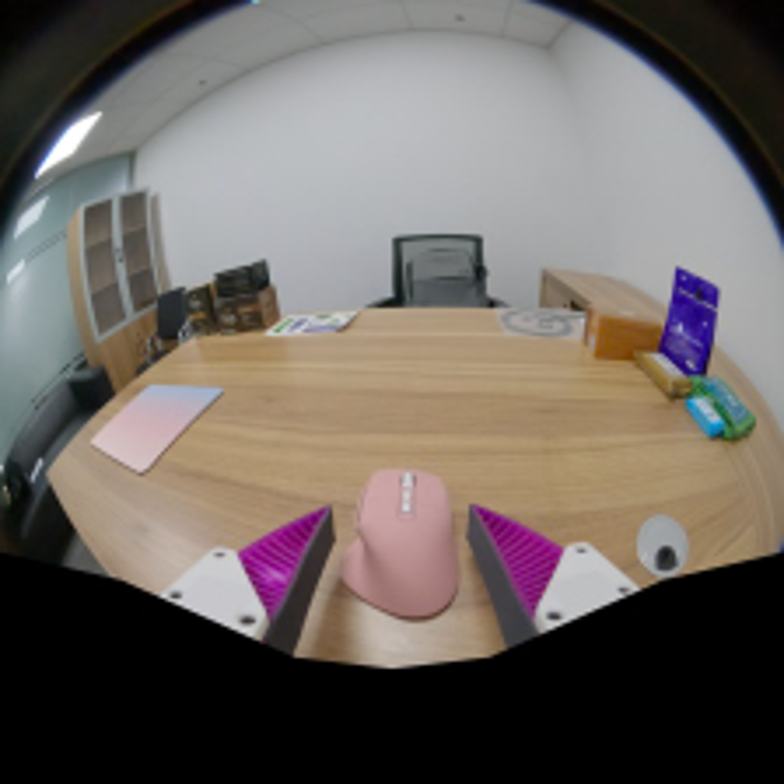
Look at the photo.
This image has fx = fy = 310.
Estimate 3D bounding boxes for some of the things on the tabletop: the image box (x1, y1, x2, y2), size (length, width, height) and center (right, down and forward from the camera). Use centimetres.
- pink computer mouse: [343, 469, 458, 616]; [10.5, 7.7, 4.2]; [0.9, 10.0, 19.3] cm

